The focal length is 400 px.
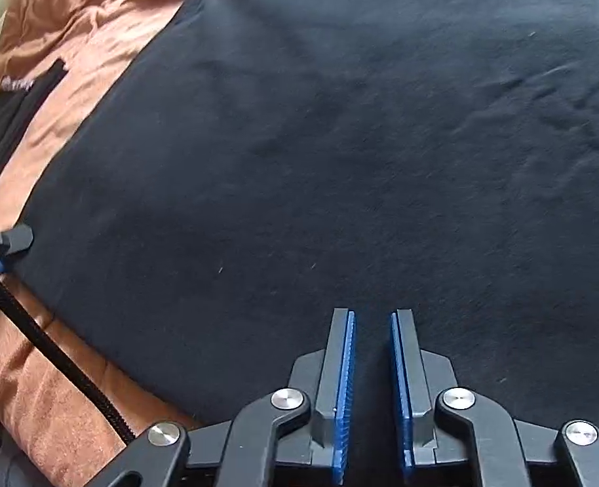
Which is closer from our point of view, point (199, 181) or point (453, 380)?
point (453, 380)

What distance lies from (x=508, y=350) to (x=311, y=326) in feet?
0.211

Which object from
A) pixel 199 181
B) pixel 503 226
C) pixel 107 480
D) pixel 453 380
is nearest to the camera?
pixel 107 480

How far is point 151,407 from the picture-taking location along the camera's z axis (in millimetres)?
159

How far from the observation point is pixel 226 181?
0.177 metres

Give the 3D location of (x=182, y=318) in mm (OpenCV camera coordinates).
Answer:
(-47, 30, 159)

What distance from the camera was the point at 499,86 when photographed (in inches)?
5.67

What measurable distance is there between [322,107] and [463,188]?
0.246 ft

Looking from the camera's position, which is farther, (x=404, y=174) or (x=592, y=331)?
(x=404, y=174)

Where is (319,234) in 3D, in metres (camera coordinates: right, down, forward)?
(0.007, -0.003, 0.151)

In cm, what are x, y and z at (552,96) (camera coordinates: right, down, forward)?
(9.7, -5.7, 13.2)

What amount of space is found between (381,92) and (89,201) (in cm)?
16.4

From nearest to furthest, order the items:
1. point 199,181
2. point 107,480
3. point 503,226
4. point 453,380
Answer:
point 107,480, point 453,380, point 503,226, point 199,181

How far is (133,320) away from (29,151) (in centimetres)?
37.7

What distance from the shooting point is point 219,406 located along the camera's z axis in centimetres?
13.5

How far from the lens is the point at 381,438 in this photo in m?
0.112

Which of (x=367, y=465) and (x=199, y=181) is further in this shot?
(x=199, y=181)

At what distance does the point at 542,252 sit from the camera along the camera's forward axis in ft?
0.379

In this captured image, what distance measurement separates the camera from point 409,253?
0.445ft

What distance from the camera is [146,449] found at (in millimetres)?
69

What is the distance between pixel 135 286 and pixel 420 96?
148 mm

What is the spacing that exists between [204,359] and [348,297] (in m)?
0.058

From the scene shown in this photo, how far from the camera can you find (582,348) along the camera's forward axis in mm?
100
